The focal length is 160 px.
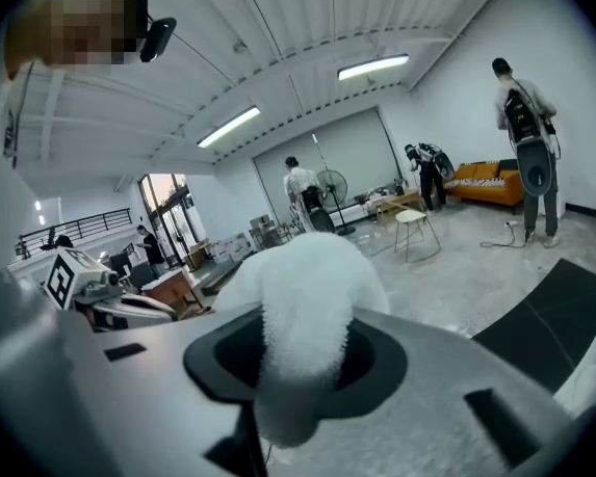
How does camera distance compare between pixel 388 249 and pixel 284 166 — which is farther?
pixel 284 166

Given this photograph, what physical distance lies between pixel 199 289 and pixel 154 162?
101.50 inches

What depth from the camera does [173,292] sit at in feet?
6.298

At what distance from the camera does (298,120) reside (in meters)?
3.211

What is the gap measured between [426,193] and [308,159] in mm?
2805

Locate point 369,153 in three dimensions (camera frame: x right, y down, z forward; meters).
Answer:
(1.805, -2.094, 3.356)

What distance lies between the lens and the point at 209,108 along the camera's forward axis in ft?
5.398

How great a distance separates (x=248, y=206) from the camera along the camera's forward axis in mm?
4255

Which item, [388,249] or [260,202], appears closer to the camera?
[388,249]

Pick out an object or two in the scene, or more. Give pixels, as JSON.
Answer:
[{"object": "white fluffy towel", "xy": [310, 296]}]

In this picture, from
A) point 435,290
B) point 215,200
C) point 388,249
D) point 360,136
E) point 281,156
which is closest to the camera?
point 435,290

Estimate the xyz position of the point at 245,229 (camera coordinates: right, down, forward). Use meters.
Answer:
(-1.545, -0.266, 4.499)

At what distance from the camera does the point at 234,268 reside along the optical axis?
3.409 metres

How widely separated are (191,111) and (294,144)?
259.7cm

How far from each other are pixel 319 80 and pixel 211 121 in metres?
1.961

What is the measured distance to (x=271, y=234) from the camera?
143.62 inches

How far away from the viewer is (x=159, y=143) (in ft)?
6.106

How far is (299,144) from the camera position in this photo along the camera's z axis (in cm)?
360.6
